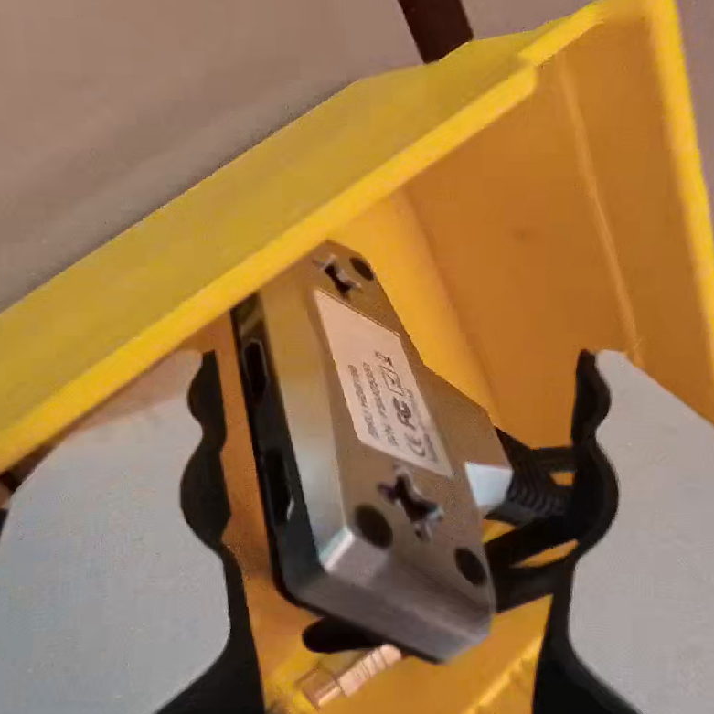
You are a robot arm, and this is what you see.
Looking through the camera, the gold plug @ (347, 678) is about 25.5 cm away.
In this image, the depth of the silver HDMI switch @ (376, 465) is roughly 11.9 cm.
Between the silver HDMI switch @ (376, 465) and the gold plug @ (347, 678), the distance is 16.7 cm.
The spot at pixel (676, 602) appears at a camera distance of 7.4 cm.
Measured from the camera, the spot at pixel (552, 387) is 24.5 cm away.
